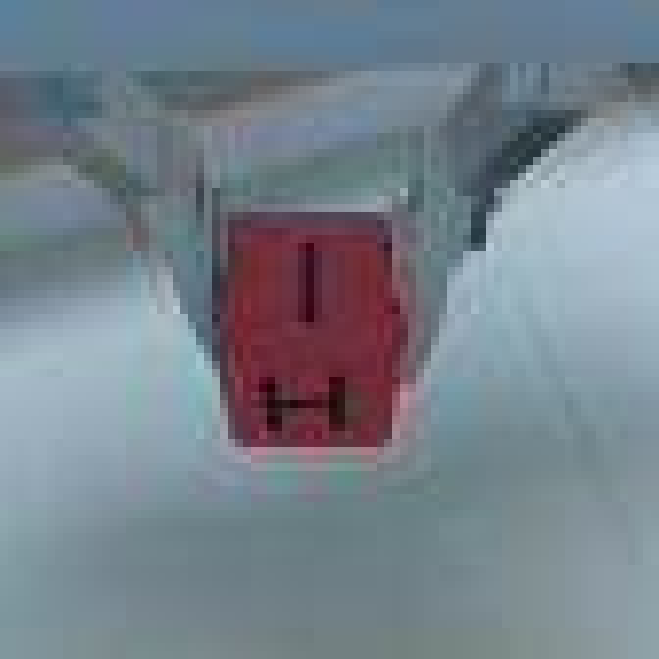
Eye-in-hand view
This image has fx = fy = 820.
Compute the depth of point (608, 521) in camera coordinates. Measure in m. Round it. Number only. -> 0.27
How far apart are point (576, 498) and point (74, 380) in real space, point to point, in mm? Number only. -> 180
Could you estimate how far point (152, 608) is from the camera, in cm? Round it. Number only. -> 27
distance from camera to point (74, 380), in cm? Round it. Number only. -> 30
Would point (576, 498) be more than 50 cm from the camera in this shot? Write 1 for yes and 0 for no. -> 0
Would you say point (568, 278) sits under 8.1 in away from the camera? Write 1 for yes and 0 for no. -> 0
